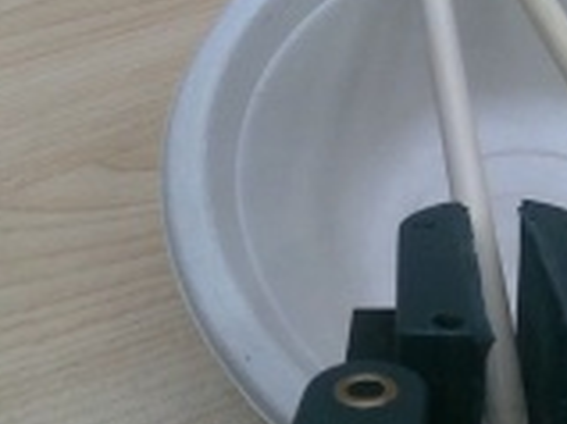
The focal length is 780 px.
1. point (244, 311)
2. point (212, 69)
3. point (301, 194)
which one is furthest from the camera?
point (301, 194)

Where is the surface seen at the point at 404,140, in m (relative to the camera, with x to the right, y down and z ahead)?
(0.028, -0.016, 0.177)

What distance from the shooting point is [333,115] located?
0.16 metres

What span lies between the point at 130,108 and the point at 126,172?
0.062 ft

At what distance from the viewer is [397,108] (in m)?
0.17

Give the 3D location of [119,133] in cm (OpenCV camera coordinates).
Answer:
(-3.8, -1.8, 19.2)

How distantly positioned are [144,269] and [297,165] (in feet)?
0.13

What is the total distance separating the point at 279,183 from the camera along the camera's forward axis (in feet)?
0.49

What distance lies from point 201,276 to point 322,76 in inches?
2.37

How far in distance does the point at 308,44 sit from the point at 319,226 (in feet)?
0.12

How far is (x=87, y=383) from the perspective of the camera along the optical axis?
0.523 ft

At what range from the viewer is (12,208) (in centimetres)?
18.3

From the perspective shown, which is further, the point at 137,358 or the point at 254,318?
the point at 137,358

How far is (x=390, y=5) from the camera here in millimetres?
162

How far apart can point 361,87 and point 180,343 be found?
6.6 centimetres

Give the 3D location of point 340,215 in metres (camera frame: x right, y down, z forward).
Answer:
(0.013, 0.001, 0.171)

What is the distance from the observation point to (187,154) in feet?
0.42

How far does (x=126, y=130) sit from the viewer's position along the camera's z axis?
0.633ft

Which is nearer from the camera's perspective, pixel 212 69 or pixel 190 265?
pixel 190 265

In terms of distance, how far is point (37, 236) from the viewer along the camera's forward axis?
17.9 centimetres

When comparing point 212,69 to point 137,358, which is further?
point 137,358

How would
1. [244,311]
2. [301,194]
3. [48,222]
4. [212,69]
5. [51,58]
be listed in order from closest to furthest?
[244,311], [212,69], [301,194], [48,222], [51,58]
